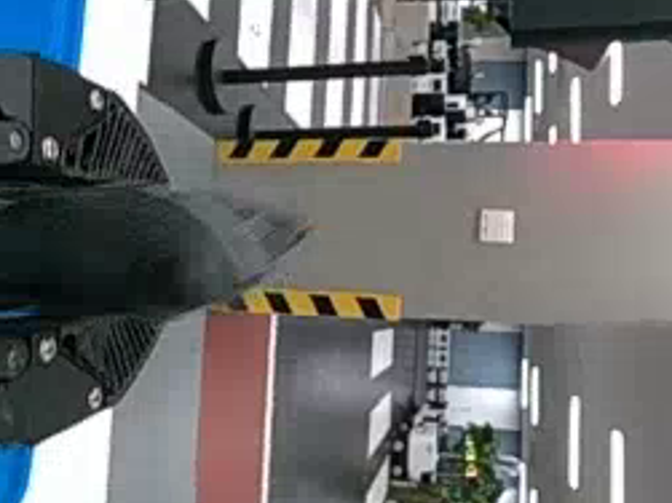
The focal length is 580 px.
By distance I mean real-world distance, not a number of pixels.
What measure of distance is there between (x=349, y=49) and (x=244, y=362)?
3173 millimetres

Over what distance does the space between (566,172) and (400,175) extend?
62.7 cm

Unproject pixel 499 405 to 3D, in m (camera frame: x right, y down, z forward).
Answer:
(3.768, 3.554, 13.246)

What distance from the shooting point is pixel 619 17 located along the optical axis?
61.56 inches

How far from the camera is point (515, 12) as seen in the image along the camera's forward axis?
1.611 m

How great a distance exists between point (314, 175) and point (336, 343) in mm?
2805

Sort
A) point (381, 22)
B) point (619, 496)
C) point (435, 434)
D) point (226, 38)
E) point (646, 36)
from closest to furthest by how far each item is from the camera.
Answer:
point (646, 36) < point (226, 38) < point (619, 496) < point (381, 22) < point (435, 434)

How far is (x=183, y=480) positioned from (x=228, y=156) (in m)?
1.315

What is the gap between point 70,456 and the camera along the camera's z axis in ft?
1.498

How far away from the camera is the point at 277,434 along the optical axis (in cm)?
349.7

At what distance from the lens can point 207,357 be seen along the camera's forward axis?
2547 millimetres

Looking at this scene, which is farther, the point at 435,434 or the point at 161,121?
the point at 435,434

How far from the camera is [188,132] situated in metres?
2.247

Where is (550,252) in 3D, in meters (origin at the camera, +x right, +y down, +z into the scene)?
(0.796, 0.005, 2.128)

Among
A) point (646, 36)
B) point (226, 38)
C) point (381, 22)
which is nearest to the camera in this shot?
point (646, 36)

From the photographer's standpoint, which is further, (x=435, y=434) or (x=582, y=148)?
(x=435, y=434)

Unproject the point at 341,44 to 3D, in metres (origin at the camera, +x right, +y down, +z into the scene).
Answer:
(0.047, -1.730, 4.810)

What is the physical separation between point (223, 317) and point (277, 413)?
1.040 metres

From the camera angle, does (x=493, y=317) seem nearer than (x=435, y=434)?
Yes

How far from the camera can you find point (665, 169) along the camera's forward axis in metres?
2.075

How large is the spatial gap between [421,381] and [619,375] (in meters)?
6.754

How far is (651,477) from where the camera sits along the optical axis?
488.2 cm

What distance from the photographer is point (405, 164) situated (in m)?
2.292
